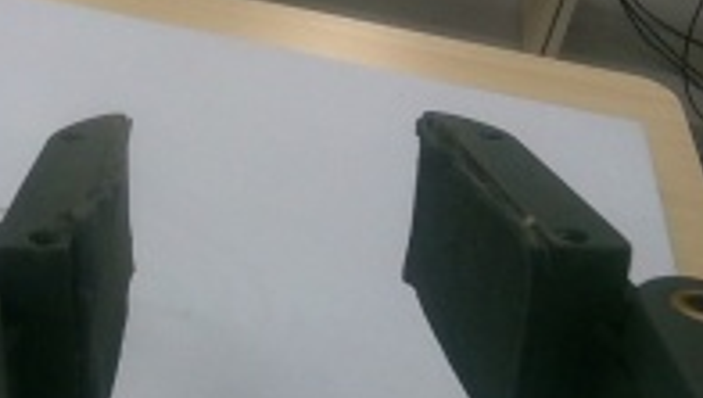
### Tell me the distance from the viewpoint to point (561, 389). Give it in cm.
around 8.2 cm

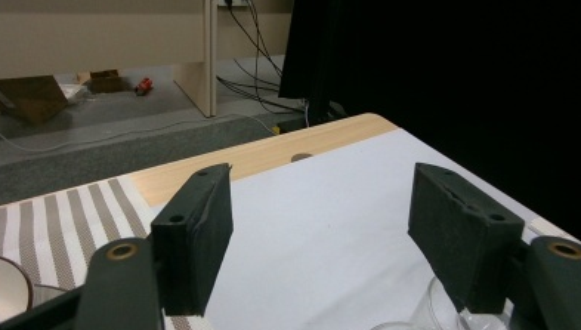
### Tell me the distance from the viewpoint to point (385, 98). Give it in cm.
around 144.6 cm

